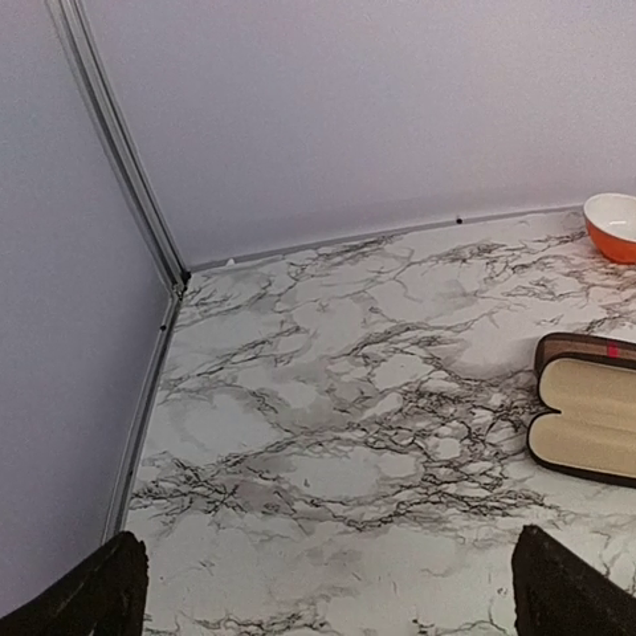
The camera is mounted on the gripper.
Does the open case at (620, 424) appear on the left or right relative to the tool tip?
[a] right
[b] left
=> [a]
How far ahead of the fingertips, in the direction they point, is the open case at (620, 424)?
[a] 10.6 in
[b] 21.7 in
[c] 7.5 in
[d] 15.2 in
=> [c]
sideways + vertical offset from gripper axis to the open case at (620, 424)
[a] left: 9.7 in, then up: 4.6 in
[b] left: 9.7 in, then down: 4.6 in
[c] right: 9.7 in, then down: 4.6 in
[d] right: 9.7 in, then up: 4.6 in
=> [c]
